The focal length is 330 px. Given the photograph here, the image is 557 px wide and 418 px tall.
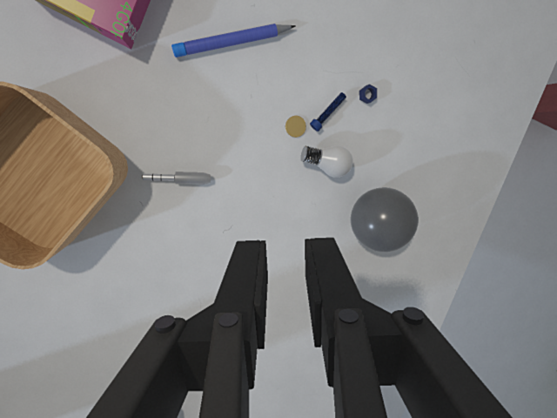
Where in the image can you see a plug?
[180,178]

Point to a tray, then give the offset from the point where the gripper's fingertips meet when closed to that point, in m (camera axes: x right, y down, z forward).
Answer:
(49, 176), offset (-0.210, -0.048, 0.171)

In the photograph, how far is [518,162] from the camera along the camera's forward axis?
1.34 meters

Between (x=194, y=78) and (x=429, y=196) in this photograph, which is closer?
(x=194, y=78)

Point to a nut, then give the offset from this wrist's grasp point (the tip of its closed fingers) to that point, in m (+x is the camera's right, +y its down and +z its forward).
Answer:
(372, 93), offset (0.095, -0.138, 0.215)

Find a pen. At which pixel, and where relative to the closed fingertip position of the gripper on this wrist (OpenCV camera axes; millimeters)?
(229, 39), offset (-47, -171, 171)

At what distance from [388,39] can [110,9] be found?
25.6cm

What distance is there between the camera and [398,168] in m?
0.37

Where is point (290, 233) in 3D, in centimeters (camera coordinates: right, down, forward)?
(1.3, 2.7, 35.6)

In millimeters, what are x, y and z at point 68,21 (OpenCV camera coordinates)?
(-178, -159, 276)

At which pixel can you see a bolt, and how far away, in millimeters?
(327, 112), 328 millimeters

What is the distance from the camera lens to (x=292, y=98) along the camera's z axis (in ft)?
1.07

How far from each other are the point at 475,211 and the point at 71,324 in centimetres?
46.8

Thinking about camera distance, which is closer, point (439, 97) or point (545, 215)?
point (439, 97)

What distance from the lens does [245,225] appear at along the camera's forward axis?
344mm

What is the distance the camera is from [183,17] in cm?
29.3

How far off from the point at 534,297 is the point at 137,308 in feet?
5.90

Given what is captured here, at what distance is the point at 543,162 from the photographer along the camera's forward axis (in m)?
1.37

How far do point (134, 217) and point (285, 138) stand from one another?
169mm

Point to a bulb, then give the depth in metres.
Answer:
[329, 159], 0.319 metres

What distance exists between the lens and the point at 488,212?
1.321 feet

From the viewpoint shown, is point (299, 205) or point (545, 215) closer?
point (299, 205)

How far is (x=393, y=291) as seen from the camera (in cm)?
39.8
